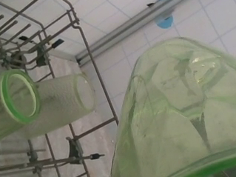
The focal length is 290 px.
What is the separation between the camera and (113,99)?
0.875 m

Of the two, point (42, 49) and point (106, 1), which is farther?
point (106, 1)

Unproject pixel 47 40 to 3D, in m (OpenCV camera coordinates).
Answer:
(-0.127, -0.085, 0.523)

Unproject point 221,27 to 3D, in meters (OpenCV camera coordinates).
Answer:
(0.270, -0.158, 0.773)

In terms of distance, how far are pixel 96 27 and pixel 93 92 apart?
0.402 metres

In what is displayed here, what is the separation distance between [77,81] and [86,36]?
449 mm

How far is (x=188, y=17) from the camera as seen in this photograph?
2.649 ft

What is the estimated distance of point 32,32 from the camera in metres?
0.678

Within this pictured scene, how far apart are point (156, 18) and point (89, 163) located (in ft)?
1.478

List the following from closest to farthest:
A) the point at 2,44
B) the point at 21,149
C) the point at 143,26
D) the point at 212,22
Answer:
the point at 21,149, the point at 2,44, the point at 212,22, the point at 143,26

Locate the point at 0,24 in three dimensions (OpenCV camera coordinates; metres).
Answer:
(-0.236, -0.127, 0.575)

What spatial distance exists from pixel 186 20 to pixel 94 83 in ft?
1.063

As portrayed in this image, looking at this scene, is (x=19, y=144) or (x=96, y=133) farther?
(x=96, y=133)

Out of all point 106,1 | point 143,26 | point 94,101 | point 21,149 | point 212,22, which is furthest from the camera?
point 143,26

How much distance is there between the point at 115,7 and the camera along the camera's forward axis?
2.454 ft

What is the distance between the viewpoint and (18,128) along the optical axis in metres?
0.323

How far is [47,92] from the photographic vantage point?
0.390 meters

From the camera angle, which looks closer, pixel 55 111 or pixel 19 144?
pixel 55 111

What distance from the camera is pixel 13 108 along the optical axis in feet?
0.976

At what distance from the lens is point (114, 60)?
88.4 centimetres

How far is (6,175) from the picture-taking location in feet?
1.343

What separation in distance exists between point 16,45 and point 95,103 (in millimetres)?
212

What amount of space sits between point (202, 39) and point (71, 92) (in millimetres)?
518
